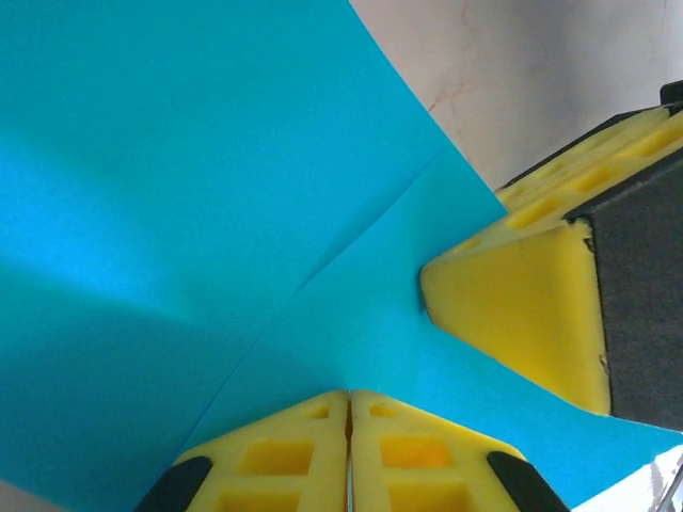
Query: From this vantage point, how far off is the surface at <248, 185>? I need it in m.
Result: About 0.076 m
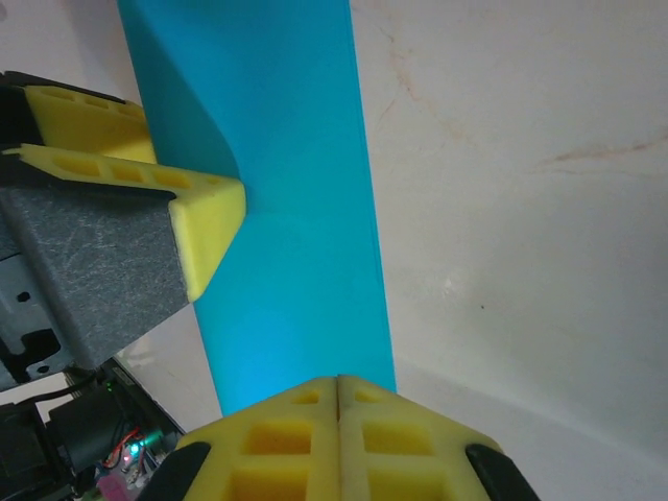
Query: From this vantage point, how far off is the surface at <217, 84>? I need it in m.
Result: About 0.133 m
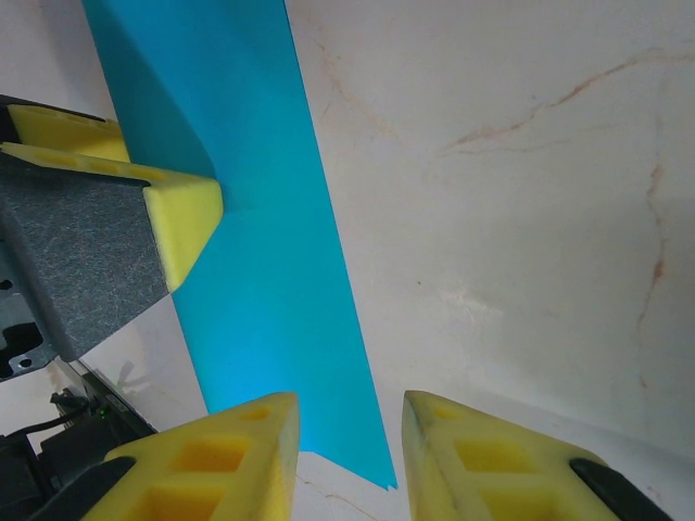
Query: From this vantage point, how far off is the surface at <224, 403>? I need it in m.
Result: About 0.221 m
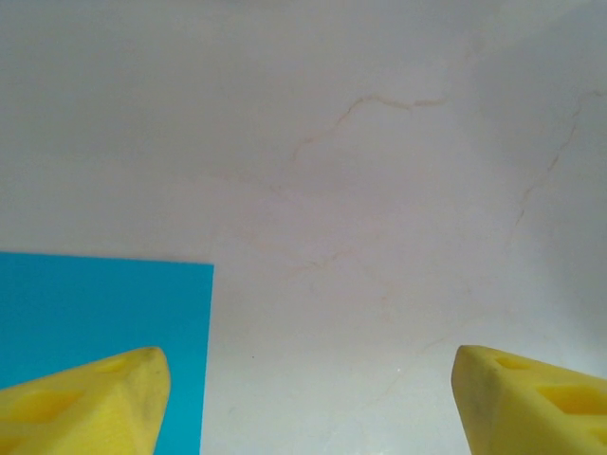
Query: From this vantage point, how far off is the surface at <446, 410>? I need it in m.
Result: About 0.242 m
